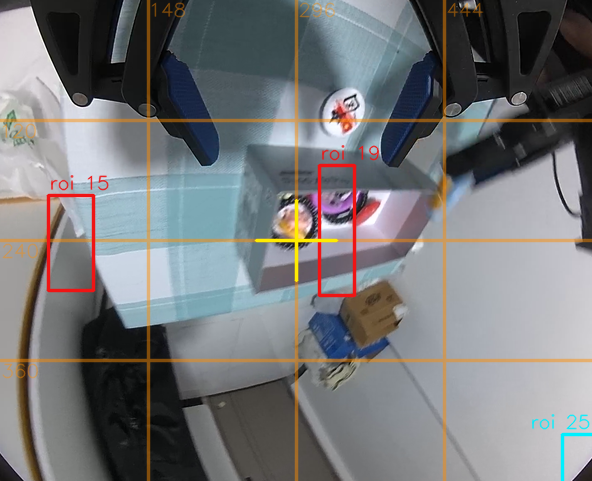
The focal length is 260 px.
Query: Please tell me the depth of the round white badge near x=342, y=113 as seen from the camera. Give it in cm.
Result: 17.4 centimetres
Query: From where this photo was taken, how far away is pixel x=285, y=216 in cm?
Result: 23.1 centimetres
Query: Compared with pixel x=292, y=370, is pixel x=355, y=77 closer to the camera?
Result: yes
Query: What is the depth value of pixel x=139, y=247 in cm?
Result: 18.8 centimetres
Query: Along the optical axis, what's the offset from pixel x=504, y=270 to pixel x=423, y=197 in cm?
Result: -51.5 centimetres
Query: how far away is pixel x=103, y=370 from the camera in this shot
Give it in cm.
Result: 27.2 centimetres
